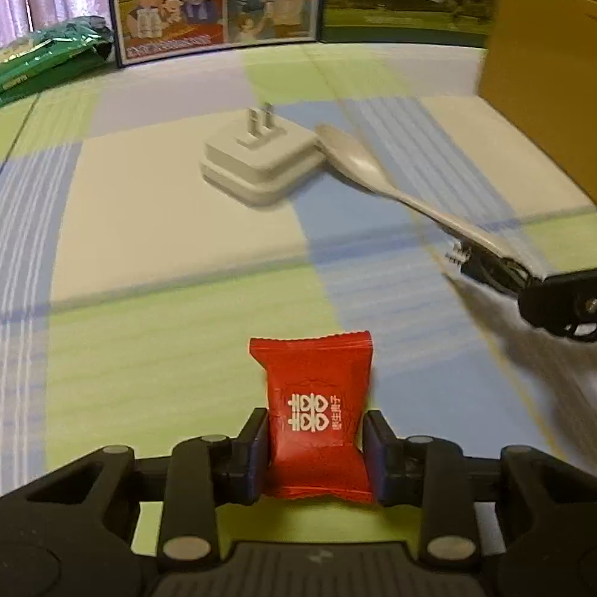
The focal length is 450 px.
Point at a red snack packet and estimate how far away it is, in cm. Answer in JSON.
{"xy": [318, 380], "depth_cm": 15.3}
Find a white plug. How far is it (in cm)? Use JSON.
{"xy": [261, 155], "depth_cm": 25.4}
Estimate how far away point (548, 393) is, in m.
0.201
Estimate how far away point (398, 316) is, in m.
0.225
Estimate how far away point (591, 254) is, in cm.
26.7
